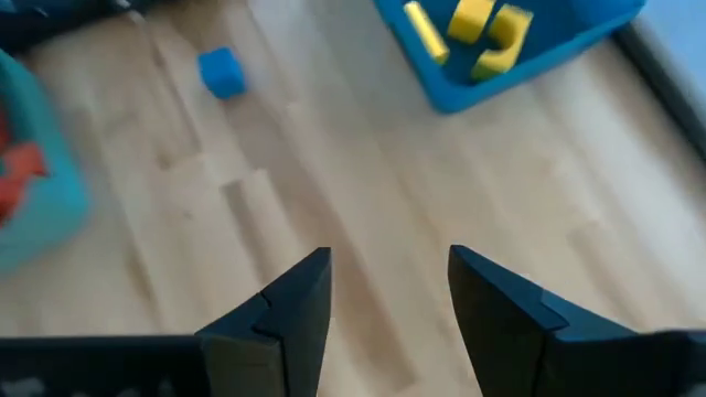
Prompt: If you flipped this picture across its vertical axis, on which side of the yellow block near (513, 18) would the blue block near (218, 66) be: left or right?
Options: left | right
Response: right

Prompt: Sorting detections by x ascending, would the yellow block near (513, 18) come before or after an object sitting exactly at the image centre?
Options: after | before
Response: after

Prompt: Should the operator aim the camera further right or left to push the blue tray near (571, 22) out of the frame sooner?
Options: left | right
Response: left

